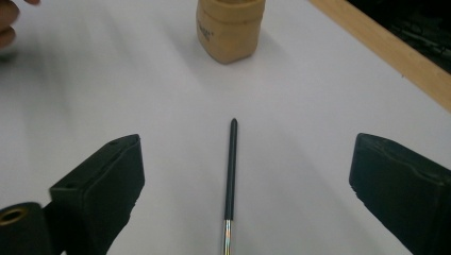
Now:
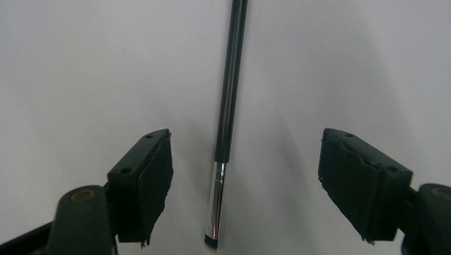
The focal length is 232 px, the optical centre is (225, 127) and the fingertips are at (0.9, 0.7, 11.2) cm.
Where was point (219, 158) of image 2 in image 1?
[226, 216]
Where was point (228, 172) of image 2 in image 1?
[233, 229]
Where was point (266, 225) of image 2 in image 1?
out of view
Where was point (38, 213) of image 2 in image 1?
out of view
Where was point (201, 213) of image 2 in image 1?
out of view
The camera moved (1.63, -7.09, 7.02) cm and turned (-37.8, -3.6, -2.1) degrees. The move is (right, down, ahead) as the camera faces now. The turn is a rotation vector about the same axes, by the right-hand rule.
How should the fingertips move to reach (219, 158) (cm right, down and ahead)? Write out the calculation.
Same point in image 1: (226, 216)
Lens distortion: small
Without the rotation = (226, 216) rotated by (37.8, 3.6, 2.1) degrees = (241, 57)
Parallax in y = 57 - 158 = -101 px
Pixels from centre = 57 - 127 = -70 px
Depth = (focal length × move down - pixels from centre × move ahead) / parallax = (232 × (-7.09) - (-70) × 7.02) / (-101) = (-1644.88 - (-491.4)) / (-101) = -1153.48 / (-101) = 11.4 cm
Right of the camera = (x - centre x) × depth / focal length = (219 - 225) × 11.4 / 232 = -0.3 cm
Down from the camera = (y - centre y) × depth / focal length = (158 - 127) × 11.4 / 232 = 1.5 cm
Offset = (right, down, depth) - fingertips = (-0.3, 1.5, 11.4) - (0.9, 0.7, 11.2) = (-1.2, 0.8, 0.2) cm
Is that point where the fingertips would close? yes
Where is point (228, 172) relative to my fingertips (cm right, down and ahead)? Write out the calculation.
Same point in image 1: (233, 229)
Lens distortion: small
Without the rotation = (233, 229) rotated by (37.8, 3.6, 2.1) degrees = (247, 69)
Parallax in y = 69 - 172 = -103 px
Pixels from centre = 69 - 127 = -58 px
Depth = (focal length × move down - pixels from centre × move ahead) / parallax = (232 × (-7.09) - (-58) × 7.02) / (-103) = (-1644.88 - (-407.16)) / (-103) = -1237.72 / (-103) = 12.0 cm
Right of the camera = (x - centre x) × depth / focal length = (228 - 225) × 12.0 / 232 = 0.2 cm
Down from the camera = (y - centre y) × depth / focal length = (172 - 127) × 12.0 / 232 = 2.3 cm
Offset = (right, down, depth) - fingertips = (0.2, 2.3, 12.0) - (0.9, 0.7, 11.2) = (-0.7, 1.6, 0.8) cm
Is that point where the fingertips would close? no
